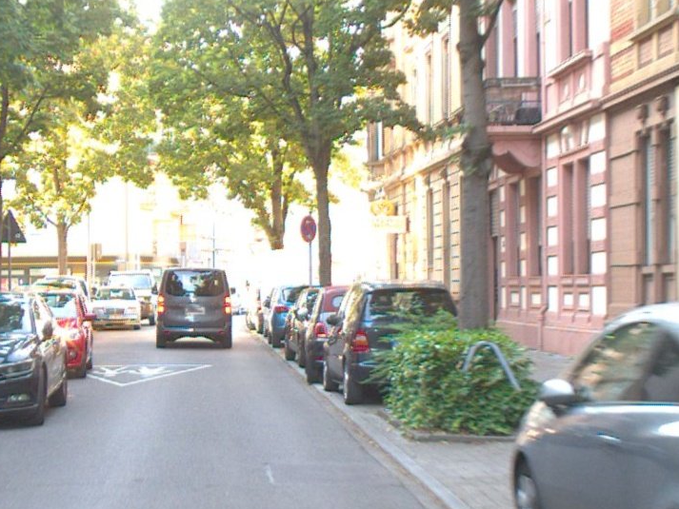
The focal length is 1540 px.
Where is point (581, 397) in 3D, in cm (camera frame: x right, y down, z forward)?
(128, 72, 823)

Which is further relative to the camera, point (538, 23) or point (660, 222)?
point (538, 23)

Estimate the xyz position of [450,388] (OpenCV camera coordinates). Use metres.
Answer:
(1.14, 1.31, 15.91)

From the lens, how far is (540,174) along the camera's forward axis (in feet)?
99.6

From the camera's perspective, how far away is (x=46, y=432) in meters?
16.9

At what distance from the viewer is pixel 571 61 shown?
88.6 ft

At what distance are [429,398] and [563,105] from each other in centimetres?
1322

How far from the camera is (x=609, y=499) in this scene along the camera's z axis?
24.6 ft

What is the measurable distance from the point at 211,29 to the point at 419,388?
52.2 feet

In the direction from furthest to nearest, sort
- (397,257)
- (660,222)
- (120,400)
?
(397,257) → (660,222) → (120,400)

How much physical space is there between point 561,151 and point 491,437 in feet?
44.5

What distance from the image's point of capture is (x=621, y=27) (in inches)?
983

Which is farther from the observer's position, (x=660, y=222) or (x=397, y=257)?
(x=397, y=257)

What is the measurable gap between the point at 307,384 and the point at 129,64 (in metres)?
28.3

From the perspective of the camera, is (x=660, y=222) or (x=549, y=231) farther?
(x=549, y=231)

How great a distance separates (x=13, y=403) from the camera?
55.2 feet

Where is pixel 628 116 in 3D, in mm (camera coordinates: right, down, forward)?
(4509, -2067, 24589)

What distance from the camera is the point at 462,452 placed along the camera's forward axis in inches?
580

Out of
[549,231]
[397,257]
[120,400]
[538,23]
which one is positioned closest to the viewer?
[120,400]

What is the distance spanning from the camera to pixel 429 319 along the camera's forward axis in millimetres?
18385

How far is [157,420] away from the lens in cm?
1834

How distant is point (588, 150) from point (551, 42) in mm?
3260

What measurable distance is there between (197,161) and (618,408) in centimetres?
4606
